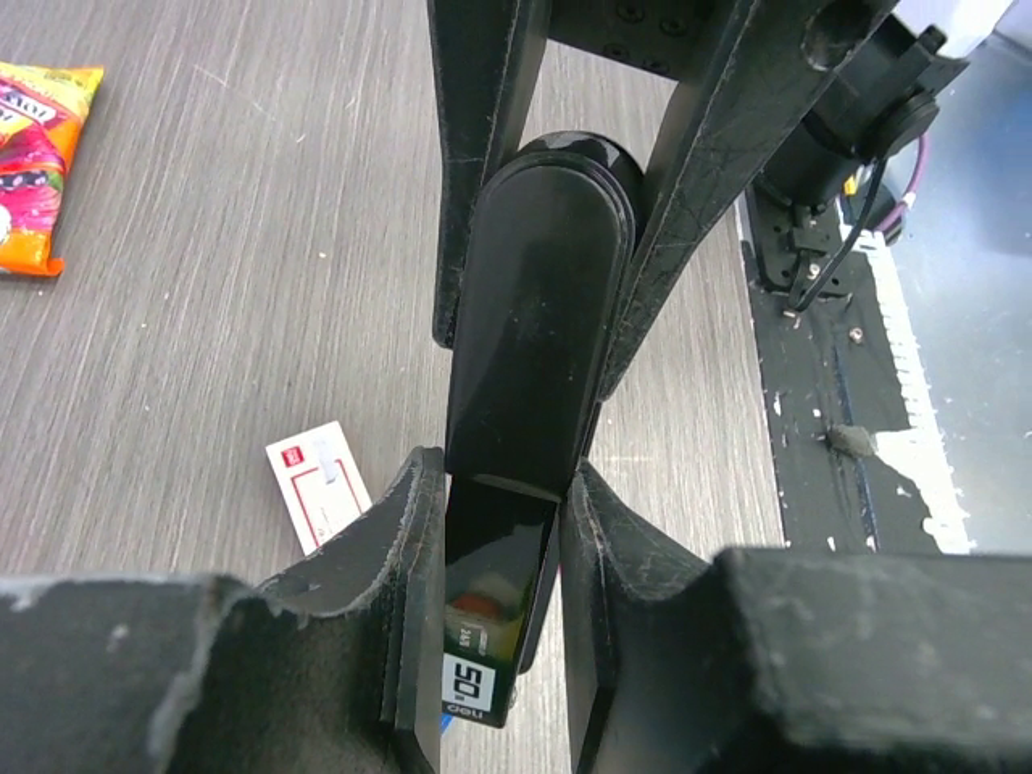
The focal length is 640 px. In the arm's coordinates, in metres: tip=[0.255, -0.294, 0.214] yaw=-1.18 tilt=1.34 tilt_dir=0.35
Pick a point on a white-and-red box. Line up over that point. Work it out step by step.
White-and-red box: pixel (313, 463)
Spot straight below the gripper: (503, 467)
Error right in the picture ≈ -0.071 m
Error up in the picture ≈ 0.062 m
Picture right, in the arm's axes = (cos(yaw), sin(yaw)) = (cos(-1.18), sin(-1.18)) = (0.381, -0.925)
Picture up, in the arm's axes = (-sin(yaw), cos(yaw)) = (0.925, 0.381)
Move = error right * picture right + error up * picture up = -0.071 * (0.381, -0.925) + 0.062 * (0.925, 0.381) = (0.030, 0.089) m
Goal = tip + move = (0.255, -0.294) + (0.030, 0.089) = (0.285, -0.205) m
Length of the move = sqrt(0.030^2 + 0.089^2) = 0.094 m
Lined up already (within 0.02 m)? 0.094 >= 0.02, so no
